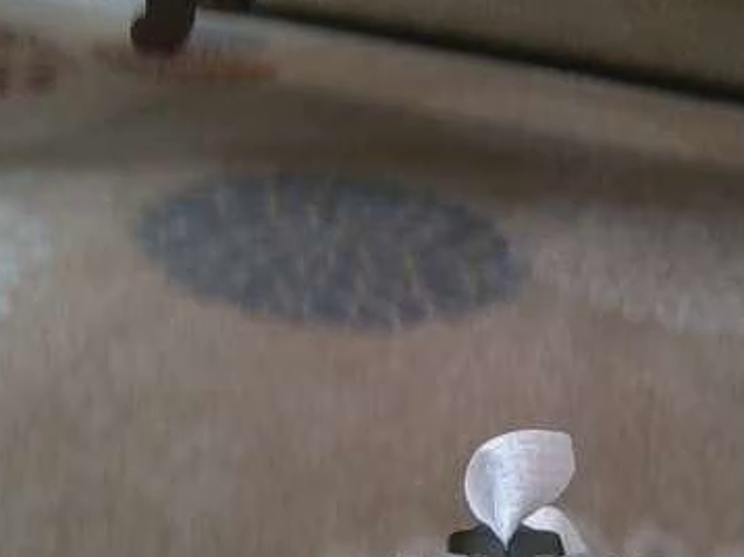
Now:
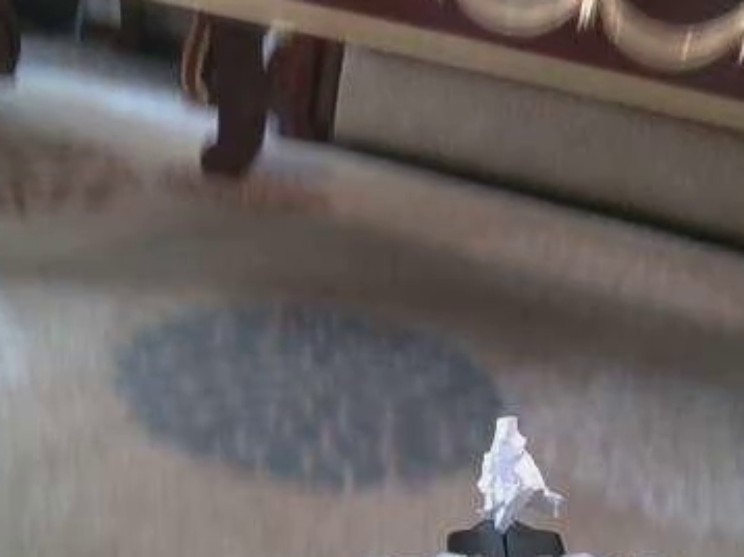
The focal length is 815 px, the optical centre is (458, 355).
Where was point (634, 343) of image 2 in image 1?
[608, 181]
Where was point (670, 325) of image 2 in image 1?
[634, 162]
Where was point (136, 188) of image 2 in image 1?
[76, 69]
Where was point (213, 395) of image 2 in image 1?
[240, 258]
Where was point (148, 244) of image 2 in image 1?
[114, 124]
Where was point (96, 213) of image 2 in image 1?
[48, 97]
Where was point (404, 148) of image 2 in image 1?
[332, 10]
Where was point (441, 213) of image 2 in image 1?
[388, 73]
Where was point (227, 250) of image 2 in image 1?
[195, 124]
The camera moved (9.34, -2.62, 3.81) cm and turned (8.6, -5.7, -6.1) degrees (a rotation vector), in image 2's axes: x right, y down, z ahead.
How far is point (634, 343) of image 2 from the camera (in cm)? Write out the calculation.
In image 1: (608, 181)
Lens distortion: small
With the camera's turn undone = (608, 181) rotated by (-8.6, 5.7, 6.1) degrees = (701, 324)
Shift in x = 701 - 634 = 67 px
Pixels from centre = 701 - 458 = 243 px
Depth = (focal length × move right - pixels from centre × move ahead) / shift = (815 × 9.34 - 243 × 3.81) / 67 = (7612.1 - 925.83) / 67 = 6686.27 / 67 = 99.8 cm
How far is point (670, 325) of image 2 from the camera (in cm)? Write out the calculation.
In image 1: (634, 162)
Lens distortion: small
With the camera's turn undone = (634, 162) rotated by (-8.6, 5.7, 6.1) degrees = (729, 308)
Shift in x = 729 - 670 = 59 px
Pixels from centre = 729 - 458 = 271 px
Depth = (focal length × move right - pixels from centre × move ahead) / shift = (815 × 9.34 - 271 × 3.81) / 59 = (7612.1 - 1032.51) / 59 = 6579.59 / 59 = 111.5 cm
